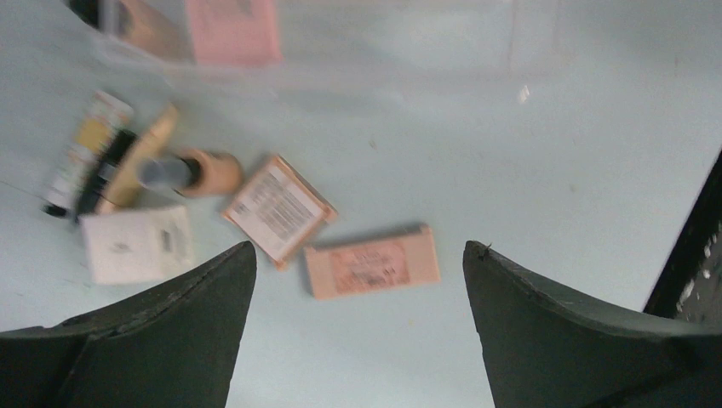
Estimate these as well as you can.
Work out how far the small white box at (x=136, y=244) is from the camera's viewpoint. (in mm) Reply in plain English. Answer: The small white box at (x=136, y=244) has a depth from the camera of 277 millimetres.
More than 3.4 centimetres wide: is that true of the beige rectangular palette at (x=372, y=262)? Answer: Yes
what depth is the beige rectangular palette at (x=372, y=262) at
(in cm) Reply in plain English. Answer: The beige rectangular palette at (x=372, y=262) lies at roughly 29.6 centimetres from the camera.
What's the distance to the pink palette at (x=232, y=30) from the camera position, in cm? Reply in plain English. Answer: The pink palette at (x=232, y=30) appears at a camera distance of 21.6 centimetres.
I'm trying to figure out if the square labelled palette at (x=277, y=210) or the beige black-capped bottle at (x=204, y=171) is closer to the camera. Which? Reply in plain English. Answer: Of the square labelled palette at (x=277, y=210) and the beige black-capped bottle at (x=204, y=171), nearest the camera position is the beige black-capped bottle.
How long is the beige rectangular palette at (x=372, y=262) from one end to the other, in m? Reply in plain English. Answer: Lengthwise, the beige rectangular palette at (x=372, y=262) comes in at around 0.106 metres.
